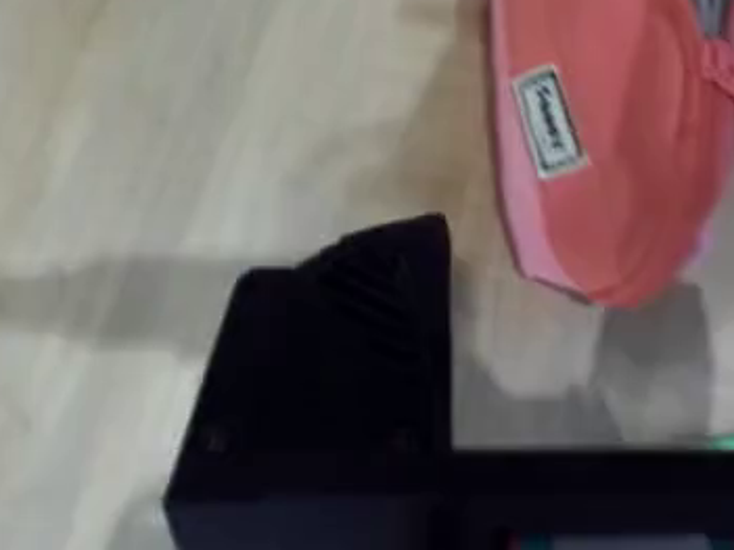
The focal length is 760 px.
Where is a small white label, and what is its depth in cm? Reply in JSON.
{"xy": [548, 128], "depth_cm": 25.9}
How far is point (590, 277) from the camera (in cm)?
26.3
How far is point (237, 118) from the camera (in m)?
0.282
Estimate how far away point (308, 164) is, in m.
0.284
